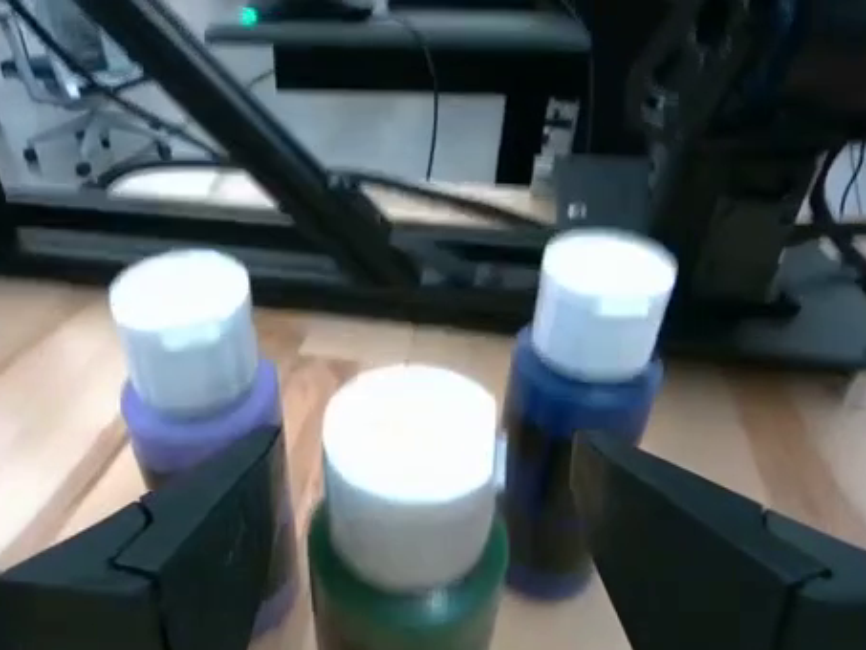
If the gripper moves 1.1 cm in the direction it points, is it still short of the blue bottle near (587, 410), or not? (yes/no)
yes
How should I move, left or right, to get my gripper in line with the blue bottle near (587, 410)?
right
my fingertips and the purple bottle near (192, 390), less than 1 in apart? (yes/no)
no
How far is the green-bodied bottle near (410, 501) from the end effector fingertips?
2.7 cm
